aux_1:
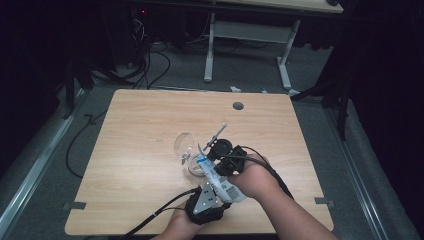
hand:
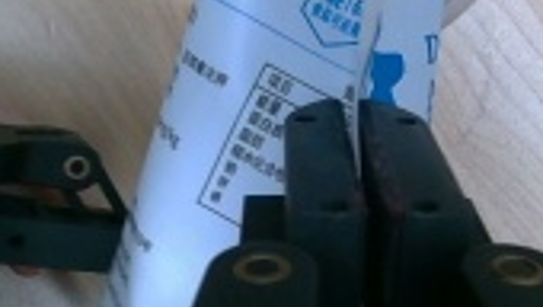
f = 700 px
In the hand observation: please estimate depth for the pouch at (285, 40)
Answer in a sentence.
It's roughly 12 cm from the lens.
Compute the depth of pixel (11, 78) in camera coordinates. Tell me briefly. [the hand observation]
25 cm from the camera.
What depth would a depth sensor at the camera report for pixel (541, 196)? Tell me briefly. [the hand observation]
About 25 cm from the camera.
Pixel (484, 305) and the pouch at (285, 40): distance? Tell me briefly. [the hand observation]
Approximately 7 cm.
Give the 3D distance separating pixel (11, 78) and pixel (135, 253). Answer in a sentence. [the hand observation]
My estimate is 14 cm.
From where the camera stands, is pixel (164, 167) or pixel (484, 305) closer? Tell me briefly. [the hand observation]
Closer: pixel (484, 305)
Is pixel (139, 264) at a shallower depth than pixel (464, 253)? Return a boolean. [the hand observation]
False
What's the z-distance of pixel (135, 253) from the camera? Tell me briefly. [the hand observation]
Close to 13 cm.
